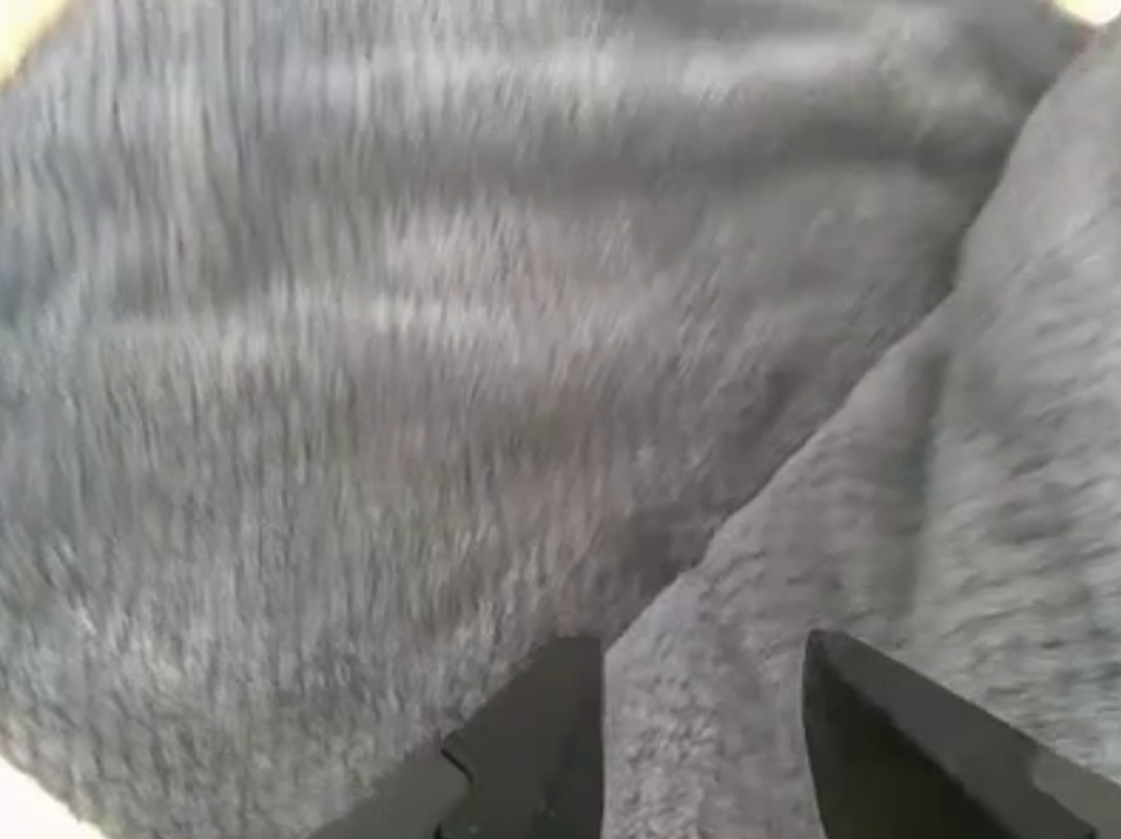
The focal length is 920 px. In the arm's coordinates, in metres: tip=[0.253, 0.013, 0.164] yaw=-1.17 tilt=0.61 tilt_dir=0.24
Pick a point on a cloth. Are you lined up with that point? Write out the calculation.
Cloth: pixel (405, 337)
Going straight down, the gripper lands at: (610, 728)
Error right in the image ≈ -0.059 m
Error up in the image ≈ 0.111 m
Image right, in the arm's axes = (cos(yaw), sin(yaw)) = (cos(-1.17), sin(-1.17)) = (0.390, -0.921)
Image up, in the arm's axes = (-sin(yaw), cos(yaw)) = (0.921, 0.390)
Move = error right · image right + error up · image up = -0.059 · (0.390, -0.921) + 0.111 · (0.921, 0.390) = (0.079, 0.098) m
Goal = tip + move = (0.253, 0.013) + (0.079, 0.098) = (0.332, 0.111) m
Length of the move = √(0.079² + 0.098²) = 0.126 m
Lined up (within 0.02 m)? 0.126 ≥ 0.02, so no
